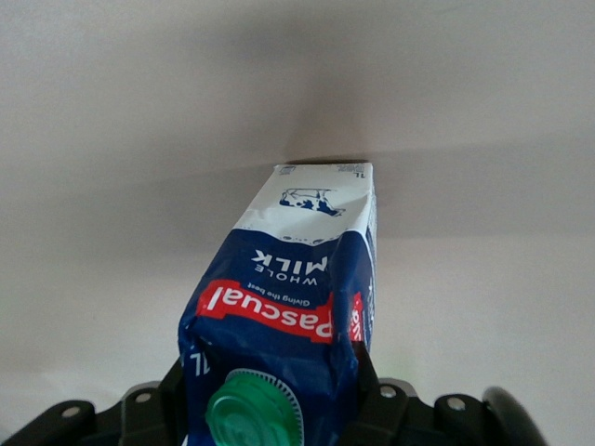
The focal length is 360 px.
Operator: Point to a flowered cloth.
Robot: No flowered cloth in this image.
Operator: Estimate the camera's range to the milk at (297,288).
Robot: Around 13.4 cm.
